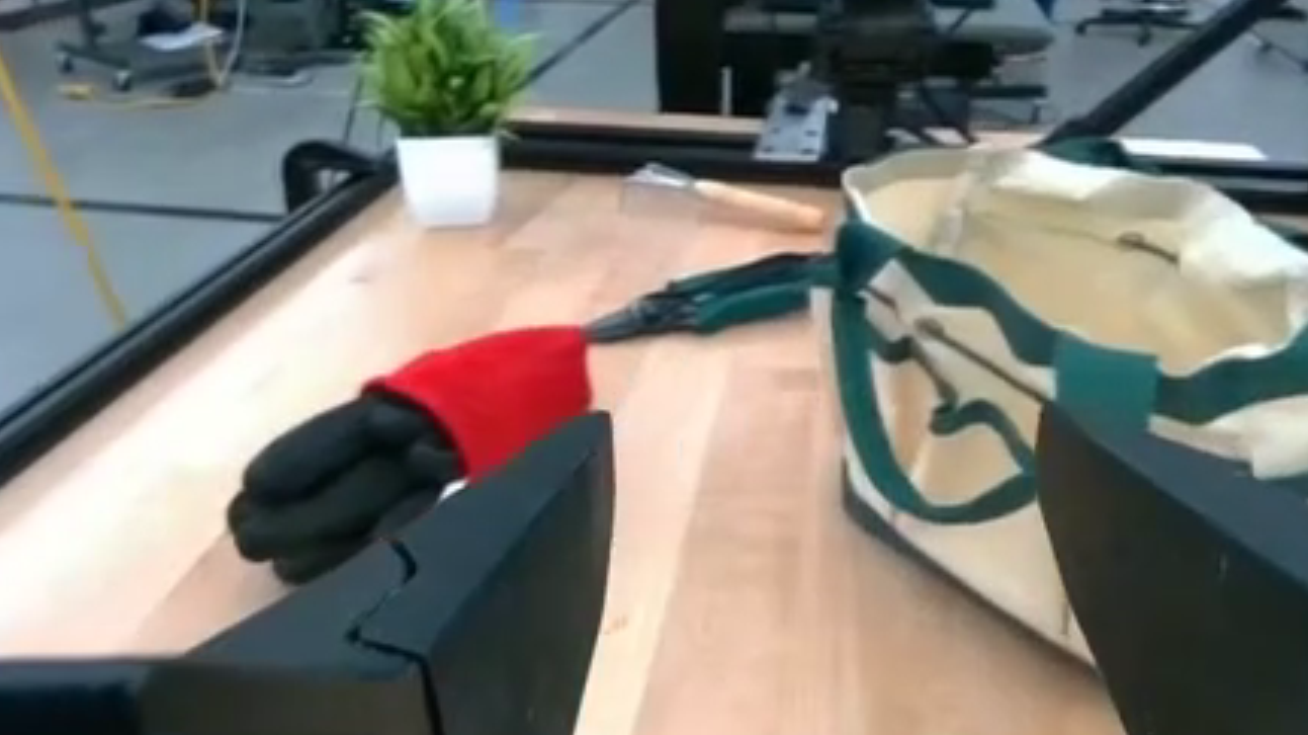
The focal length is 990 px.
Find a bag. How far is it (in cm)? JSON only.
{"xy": [1039, 277], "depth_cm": 40.5}
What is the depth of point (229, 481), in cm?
43.1
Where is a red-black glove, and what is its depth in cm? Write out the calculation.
Pixel: (350, 472)
Edge pixels: (237, 546), (582, 337)
Size in pixels = √((582 − 237)² + (546 − 337)²) = 403 px
Real size ≈ 16.0 cm
Distance = focal length × real size ÷ size in pixels = 990 × 16.0 ÷ 403 = 39.3 cm
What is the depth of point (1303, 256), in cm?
31.3
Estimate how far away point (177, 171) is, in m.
3.375
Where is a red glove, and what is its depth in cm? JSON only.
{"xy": [499, 384], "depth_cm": 40.5}
